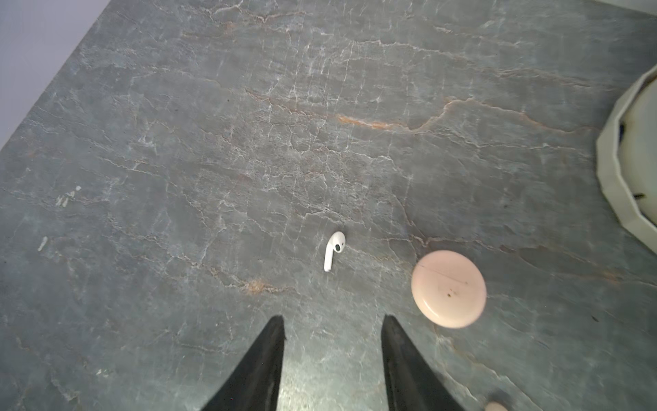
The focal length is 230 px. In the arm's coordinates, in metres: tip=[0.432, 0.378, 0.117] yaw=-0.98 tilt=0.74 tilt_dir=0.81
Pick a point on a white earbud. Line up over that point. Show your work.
White earbud: pixel (336, 241)
Going straight down, the gripper lands at: (354, 295)
Gap right in the image: about -0.012 m
Gap up in the image: about 0.039 m
Image right, in the arm's axes = (cos(yaw), sin(yaw)) = (cos(-0.98), sin(-0.98)) = (0.557, -0.830)
Image up, in the arm's axes = (-sin(yaw), cos(yaw)) = (0.830, 0.557)
Move = gap right * image right + gap up * image up = -0.012 * (0.557, -0.830) + 0.039 * (0.830, 0.557) = (0.026, 0.032) m
Target = tip + move = (0.432, 0.378) + (0.026, 0.032) = (0.458, 0.410) m
Distance to move = sqrt(0.026^2 + 0.032^2) = 0.041 m
Lined up before moving (within 0.02 m)? 0.041 >= 0.02, so no
